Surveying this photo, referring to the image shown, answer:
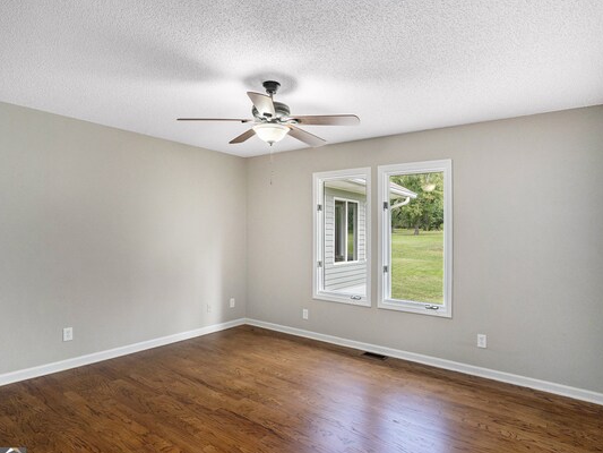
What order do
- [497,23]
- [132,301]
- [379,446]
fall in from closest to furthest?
[497,23] → [379,446] → [132,301]

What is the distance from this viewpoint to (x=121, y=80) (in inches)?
117

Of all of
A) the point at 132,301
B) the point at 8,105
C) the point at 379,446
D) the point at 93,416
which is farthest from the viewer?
the point at 132,301

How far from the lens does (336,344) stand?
4.77 meters

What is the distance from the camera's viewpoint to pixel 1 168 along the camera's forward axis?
3.54 meters

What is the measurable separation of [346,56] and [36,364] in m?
3.96

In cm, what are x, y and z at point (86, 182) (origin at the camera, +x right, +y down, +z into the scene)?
(-228, -46, 411)

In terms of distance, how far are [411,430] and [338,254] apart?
114 inches

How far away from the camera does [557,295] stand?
3321 millimetres

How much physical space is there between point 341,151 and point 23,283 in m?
3.68

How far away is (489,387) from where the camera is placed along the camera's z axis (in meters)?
3.41

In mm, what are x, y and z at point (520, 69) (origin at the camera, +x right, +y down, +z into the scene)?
(1530, -1090, 2572)

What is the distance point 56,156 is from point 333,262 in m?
3.45

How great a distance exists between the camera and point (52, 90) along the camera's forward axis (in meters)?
3.20

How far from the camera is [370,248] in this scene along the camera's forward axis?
4.55 meters

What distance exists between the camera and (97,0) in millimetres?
1952

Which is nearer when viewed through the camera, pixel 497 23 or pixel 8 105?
pixel 497 23

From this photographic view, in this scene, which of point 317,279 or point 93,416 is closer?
point 93,416

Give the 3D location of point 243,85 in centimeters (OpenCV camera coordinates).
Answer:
(-45, -110, 298)

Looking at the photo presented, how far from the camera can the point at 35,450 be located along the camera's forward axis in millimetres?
2510

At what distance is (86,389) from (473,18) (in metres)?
4.11

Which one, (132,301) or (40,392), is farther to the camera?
(132,301)

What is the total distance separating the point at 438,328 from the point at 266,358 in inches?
76.1
